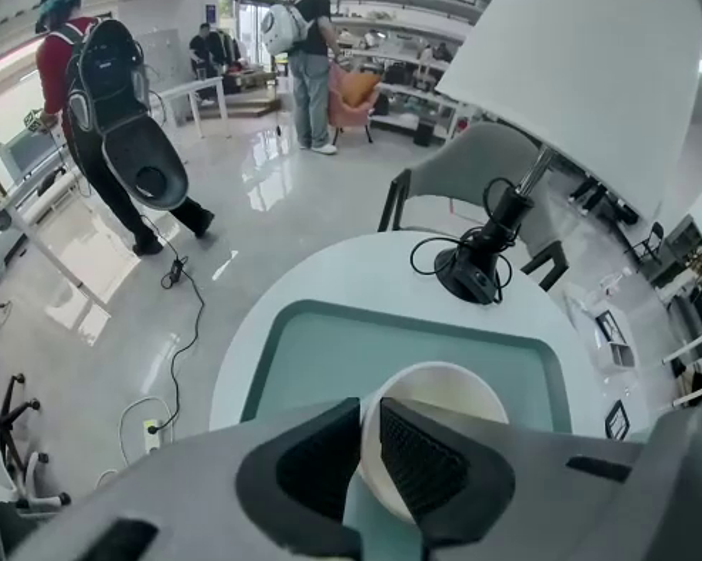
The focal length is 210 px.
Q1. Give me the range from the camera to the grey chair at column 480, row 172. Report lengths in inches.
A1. 21.9 inches

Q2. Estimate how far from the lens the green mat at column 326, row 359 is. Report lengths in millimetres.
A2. 193 millimetres

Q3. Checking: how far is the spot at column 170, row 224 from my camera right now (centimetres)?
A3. 122.9 centimetres

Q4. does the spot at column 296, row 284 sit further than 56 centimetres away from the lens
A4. no

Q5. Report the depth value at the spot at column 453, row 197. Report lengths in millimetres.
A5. 640 millimetres

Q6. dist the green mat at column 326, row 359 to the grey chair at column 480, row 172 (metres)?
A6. 0.681 metres

